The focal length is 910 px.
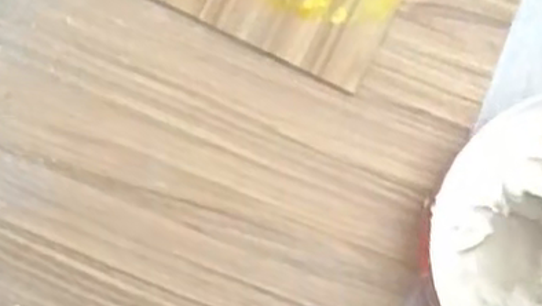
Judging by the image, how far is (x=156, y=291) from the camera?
525mm

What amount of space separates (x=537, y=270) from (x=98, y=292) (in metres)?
0.250

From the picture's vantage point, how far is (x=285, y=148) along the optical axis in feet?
1.769

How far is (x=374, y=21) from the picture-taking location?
0.558 m

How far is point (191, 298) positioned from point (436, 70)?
200 mm

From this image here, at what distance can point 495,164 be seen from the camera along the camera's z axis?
0.515 metres

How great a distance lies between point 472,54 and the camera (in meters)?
0.559

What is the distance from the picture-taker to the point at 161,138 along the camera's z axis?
1.770ft

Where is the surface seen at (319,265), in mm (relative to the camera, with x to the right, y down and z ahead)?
(28, 65, 526)

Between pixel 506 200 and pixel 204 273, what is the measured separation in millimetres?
177

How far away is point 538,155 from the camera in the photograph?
20.38 inches

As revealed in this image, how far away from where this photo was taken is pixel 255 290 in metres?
0.524

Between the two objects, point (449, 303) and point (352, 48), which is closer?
point (449, 303)

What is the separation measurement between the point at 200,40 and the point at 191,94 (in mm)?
34

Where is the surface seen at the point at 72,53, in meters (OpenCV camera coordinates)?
(-0.119, -0.060, 0.550)

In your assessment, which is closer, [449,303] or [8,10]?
[449,303]

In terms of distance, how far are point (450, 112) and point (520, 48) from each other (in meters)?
0.061

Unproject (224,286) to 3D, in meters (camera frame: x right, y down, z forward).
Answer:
(-0.026, 0.076, 0.524)

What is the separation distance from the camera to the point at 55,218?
0.531 meters

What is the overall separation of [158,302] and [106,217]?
0.191 feet

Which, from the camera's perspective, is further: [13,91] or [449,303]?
[13,91]
